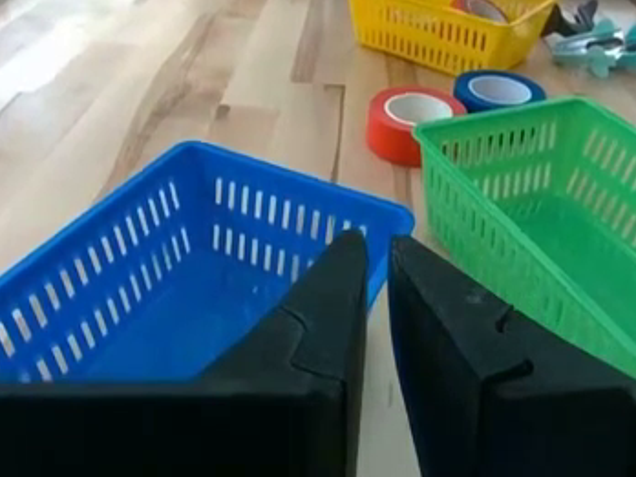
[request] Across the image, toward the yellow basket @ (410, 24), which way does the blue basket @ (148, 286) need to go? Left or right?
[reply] Right
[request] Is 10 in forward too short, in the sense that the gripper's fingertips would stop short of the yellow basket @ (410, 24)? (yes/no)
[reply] Yes
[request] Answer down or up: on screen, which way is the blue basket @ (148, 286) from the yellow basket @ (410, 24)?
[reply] Down
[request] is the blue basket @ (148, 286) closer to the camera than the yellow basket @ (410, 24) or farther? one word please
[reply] Closer
